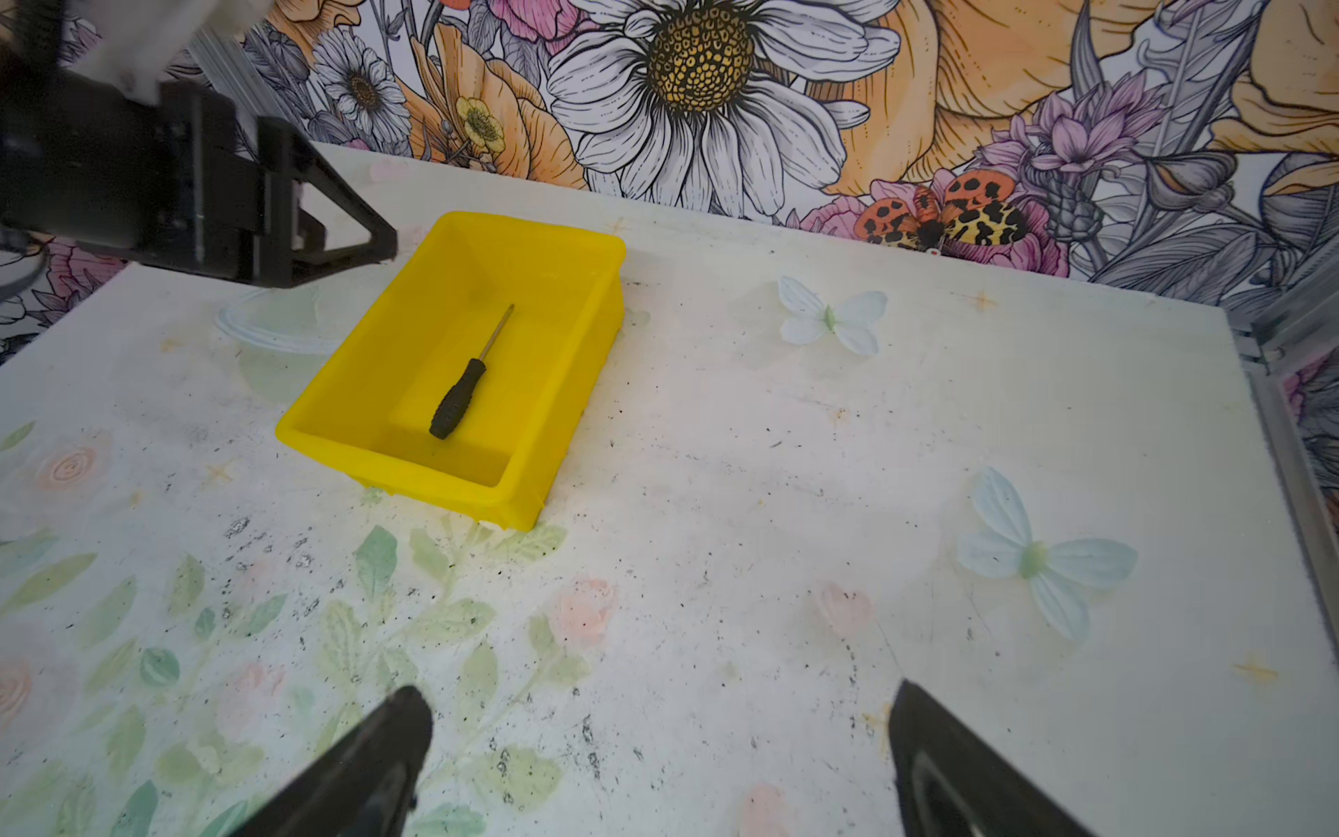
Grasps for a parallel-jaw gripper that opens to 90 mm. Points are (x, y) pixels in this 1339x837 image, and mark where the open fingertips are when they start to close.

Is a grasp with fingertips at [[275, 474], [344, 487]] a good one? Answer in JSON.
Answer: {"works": false, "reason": "finger_hits_object"}

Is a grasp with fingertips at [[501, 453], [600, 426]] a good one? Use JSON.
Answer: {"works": false, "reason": "off_balance"}

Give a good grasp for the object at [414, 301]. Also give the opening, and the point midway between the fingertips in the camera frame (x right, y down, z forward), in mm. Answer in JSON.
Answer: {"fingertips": [[446, 381], [504, 395]], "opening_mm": 59, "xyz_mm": [-163, -42, 417]}

